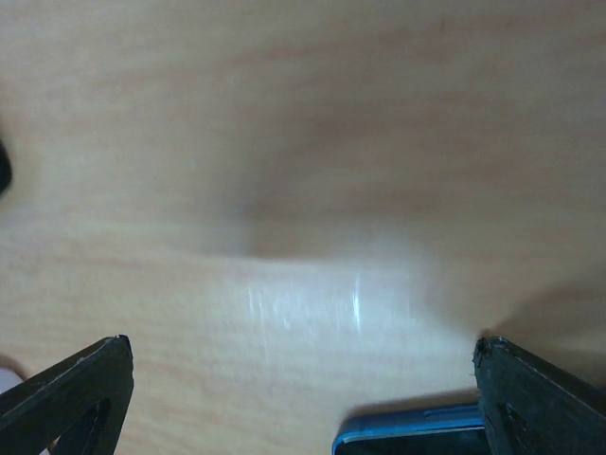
i need the depth for the spot at pixel (575, 188)
In cm, please. Just the number.
7.8

Who's closer to the camera, the spot at pixel (138, 372) or the spot at pixel (346, 133)?
spot at pixel (346, 133)

Find the distance between the spot at pixel (499, 329) and the spot at pixel (364, 84). In cm, please. Just the number.
6.9

